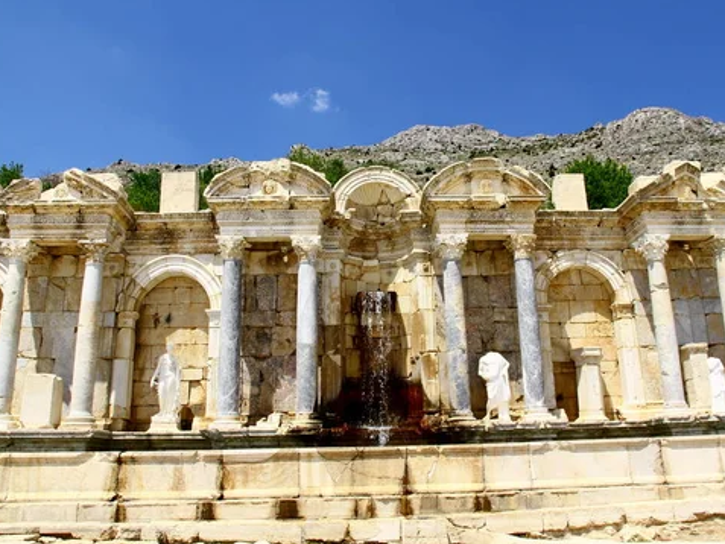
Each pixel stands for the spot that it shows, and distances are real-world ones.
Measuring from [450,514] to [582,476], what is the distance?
6.54 feet

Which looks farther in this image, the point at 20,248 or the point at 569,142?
the point at 569,142

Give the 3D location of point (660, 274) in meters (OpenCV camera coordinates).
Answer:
(7.17, 0.05, 16.34)

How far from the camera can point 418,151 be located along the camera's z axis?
72.4 meters

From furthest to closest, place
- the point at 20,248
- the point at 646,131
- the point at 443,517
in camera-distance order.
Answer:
the point at 646,131, the point at 20,248, the point at 443,517

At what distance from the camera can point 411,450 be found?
8767 millimetres

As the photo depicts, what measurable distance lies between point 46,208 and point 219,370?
18.2 ft

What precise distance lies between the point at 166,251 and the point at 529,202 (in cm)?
908

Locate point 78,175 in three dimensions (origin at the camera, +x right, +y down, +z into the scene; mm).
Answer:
(-6630, -2255, 16043)

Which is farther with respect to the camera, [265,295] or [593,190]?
[593,190]

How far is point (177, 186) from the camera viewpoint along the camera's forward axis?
17.9 metres

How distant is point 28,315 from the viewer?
16.8m

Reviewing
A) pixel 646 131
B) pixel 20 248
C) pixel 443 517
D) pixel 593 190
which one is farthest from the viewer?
pixel 646 131

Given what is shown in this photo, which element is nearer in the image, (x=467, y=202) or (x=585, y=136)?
(x=467, y=202)

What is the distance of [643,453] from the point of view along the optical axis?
9.28 m

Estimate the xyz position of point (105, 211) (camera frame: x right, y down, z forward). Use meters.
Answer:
(-6.00, -1.41, 16.07)

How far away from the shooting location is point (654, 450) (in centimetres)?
930

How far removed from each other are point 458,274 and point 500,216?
1789mm

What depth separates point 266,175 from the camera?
16266 mm

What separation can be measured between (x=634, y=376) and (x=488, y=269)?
4400 mm

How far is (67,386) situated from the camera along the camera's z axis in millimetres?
16181

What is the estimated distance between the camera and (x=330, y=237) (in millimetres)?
17195

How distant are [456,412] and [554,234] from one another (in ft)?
17.9
